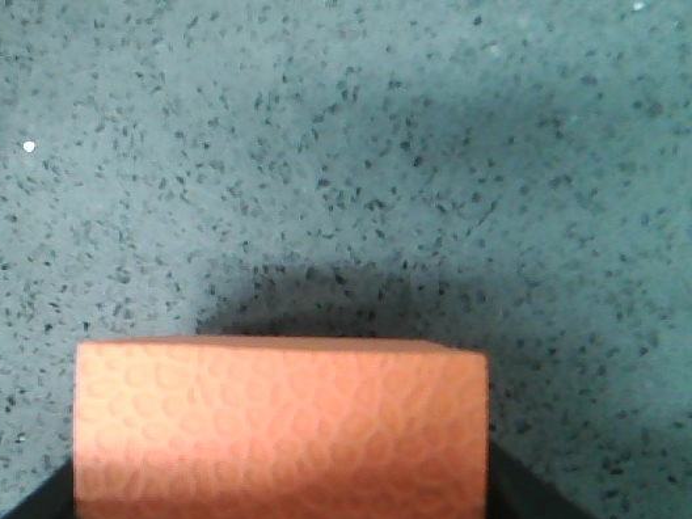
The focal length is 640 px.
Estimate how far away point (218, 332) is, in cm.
16.4
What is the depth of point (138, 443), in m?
0.09
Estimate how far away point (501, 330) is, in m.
0.15
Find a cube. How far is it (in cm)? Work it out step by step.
Position in the image: (279, 479)
Opposite edges: (74, 482), (486, 482)
Size in the image = 486 - 74 = 412 px
True size: about 5.8 cm
Distance = focal length * true size / size in the image = 640 * 5.8 / 412 = 9.0 cm
